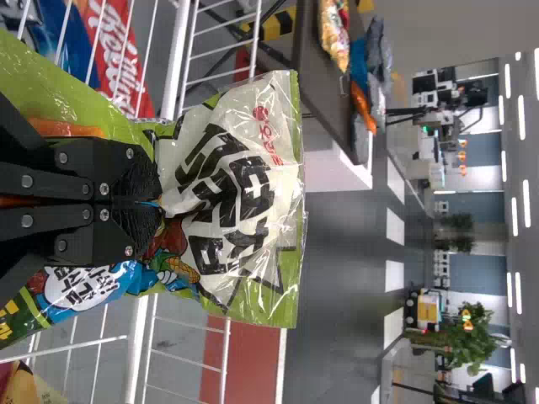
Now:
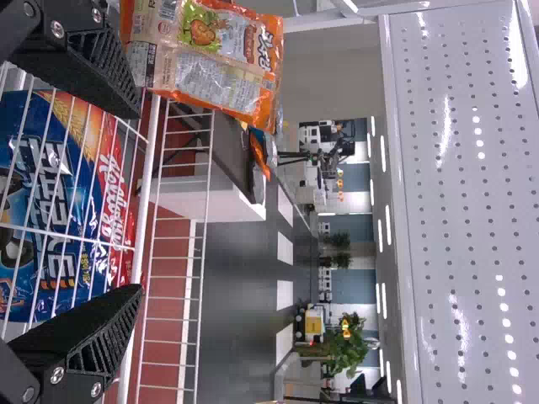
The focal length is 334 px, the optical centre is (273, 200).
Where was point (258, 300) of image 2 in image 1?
[364, 280]
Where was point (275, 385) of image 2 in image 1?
[383, 369]
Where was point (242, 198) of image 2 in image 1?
[343, 158]
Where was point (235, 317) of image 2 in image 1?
[338, 295]
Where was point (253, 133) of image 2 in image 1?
[354, 79]
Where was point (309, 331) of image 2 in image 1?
[422, 317]
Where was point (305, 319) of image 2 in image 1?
[417, 304]
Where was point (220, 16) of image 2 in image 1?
out of view
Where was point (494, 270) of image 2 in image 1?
out of view
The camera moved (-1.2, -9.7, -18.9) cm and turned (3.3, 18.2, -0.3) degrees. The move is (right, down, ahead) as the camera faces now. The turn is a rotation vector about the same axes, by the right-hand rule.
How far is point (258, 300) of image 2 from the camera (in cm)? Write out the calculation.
Match in image 1: (364, 280)
Lens distortion: small
Without the rotation = (364, 280) rotated by (-3.3, -18.2, 0.3) degrees = (256, 298)
Parallax in x = 256 − 258 = -2 px, too small to triangulate
Depth ≈ 450.9 cm
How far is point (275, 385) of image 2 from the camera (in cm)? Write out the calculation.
Match in image 1: (383, 369)
Lens distortion: small
Without the rotation = (383, 369) rotated by (-3.3, -18.2, 0.3) degrees = (274, 385)
Parallax in x = 274 − 275 = -1 px, too small to triangulate
Depth ≈ 517.3 cm
